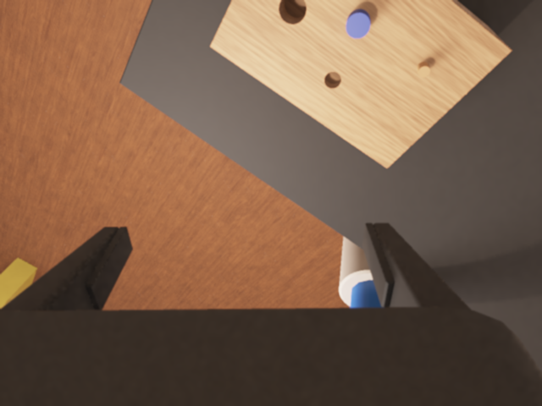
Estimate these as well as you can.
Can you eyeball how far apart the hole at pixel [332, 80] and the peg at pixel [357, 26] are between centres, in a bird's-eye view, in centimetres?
4.5 centimeters
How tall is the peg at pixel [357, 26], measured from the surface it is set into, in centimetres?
1.3 centimeters
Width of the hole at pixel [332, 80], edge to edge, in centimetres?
1.3 centimeters
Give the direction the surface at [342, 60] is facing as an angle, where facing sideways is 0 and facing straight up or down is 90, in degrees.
90°
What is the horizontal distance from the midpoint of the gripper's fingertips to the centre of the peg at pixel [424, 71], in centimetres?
7.6 centimeters
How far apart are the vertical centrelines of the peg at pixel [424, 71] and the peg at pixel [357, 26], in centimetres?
5.7 centimeters
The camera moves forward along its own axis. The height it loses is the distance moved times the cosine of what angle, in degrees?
40°
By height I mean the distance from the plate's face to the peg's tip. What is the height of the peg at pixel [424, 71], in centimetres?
1.0 centimeters
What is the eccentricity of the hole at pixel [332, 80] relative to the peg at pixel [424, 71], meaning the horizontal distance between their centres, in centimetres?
6.5 centimeters
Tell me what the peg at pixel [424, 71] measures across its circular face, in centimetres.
0.8 centimeters
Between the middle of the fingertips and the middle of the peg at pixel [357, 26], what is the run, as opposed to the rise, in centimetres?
3.1 centimeters
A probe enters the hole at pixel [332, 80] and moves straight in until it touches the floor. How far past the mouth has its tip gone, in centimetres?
1.0 centimeters
